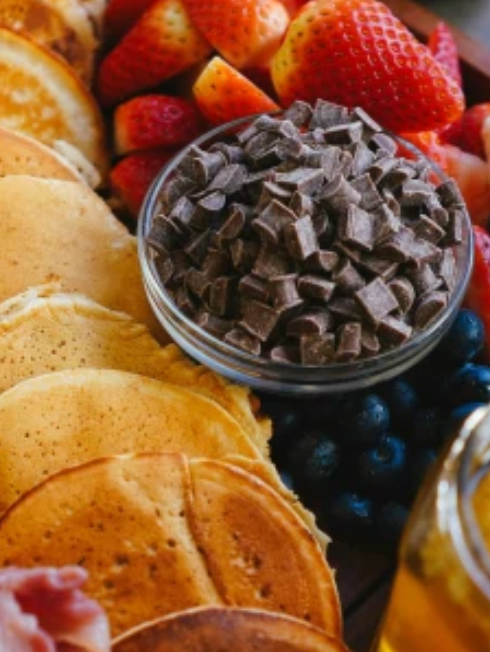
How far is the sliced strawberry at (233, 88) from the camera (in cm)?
49.3
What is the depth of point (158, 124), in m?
0.505
